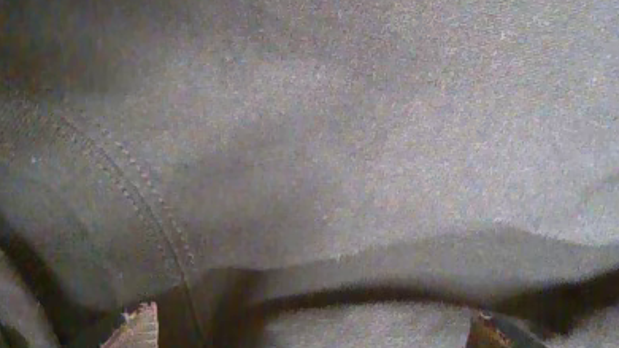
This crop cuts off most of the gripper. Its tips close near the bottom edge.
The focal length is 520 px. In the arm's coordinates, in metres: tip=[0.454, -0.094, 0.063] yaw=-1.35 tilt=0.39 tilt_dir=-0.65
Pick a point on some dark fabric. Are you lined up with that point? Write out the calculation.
Dark fabric: at (311, 100)
Where the gripper would land: (244, 211)
Offset right in the picture ≈ 0.020 m
Offset up in the picture ≈ 0.035 m
Picture right, in the arm's axes = (cos(yaw), sin(yaw)) = (cos(-1.35), sin(-1.35)) = (0.219, -0.976)
Picture up, in the arm's axes = (-sin(yaw), cos(yaw)) = (0.976, 0.219)
Move = offset right · picture right + offset up · picture up = 0.020 · (0.219, -0.976) + 0.035 · (0.976, 0.219) = (0.039, -0.012) m
Goal = tip + move = (0.454, -0.094) + (0.039, -0.012) = (0.493, -0.106) m
Length of the move = √(0.039² + (-0.012)²) = 0.041 m
Lined up (within 0.02 m)? 0.041 ≥ 0.02, so no
